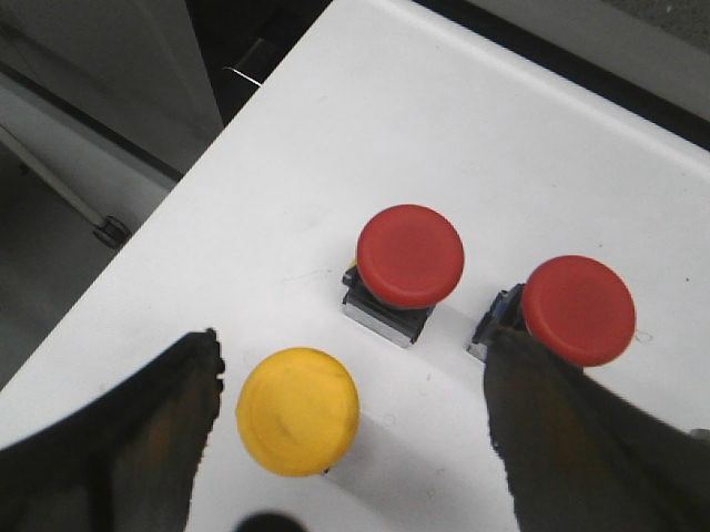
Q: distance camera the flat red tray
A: No flat red tray in this image.
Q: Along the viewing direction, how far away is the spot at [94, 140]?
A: 110.6 centimetres.
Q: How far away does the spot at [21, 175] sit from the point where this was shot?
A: 107.0 centimetres.
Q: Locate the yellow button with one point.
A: [298, 411]
